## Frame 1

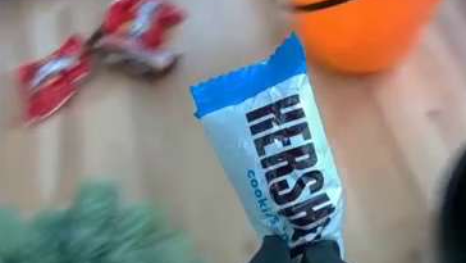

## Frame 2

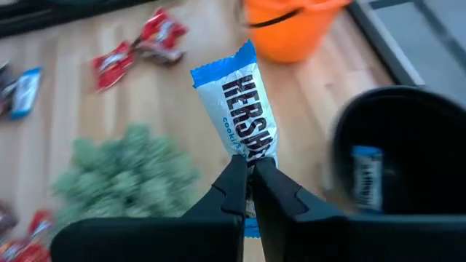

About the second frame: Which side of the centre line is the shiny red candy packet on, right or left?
left
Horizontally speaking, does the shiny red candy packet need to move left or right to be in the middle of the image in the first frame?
right
